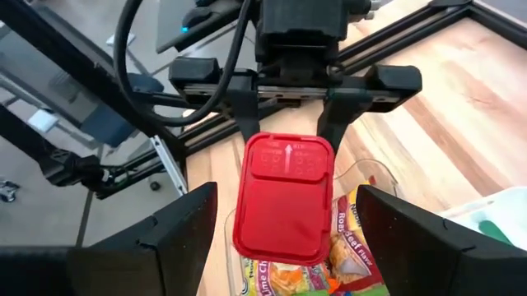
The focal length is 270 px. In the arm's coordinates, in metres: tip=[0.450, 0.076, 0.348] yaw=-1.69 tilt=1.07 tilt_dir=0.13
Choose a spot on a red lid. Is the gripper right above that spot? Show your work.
Red lid: at (284, 197)
Going straight down, the gripper lands at: (308, 218)
Error right in the picture ≈ -0.009 m
Error up in the picture ≈ 0.010 m
Picture right, in the arm's axes = (cos(yaw), sin(yaw)) = (cos(-1.69), sin(-1.69)) = (-0.119, -0.993)
Picture up, in the arm's axes = (-sin(yaw), cos(yaw)) = (0.993, -0.119)
Move = error right × picture right + error up × picture up = -0.009 × (-0.119, -0.993) + 0.010 × (0.993, -0.119) = (0.011, 0.008) m
Target = tip + move = (0.450, 0.076) + (0.011, 0.008) = (0.461, 0.084) m
Length of the move = √(0.011² + 0.008²) = 0.014 m
Lined up (within 0.02 m)? 0.014 < 0.02, so yes
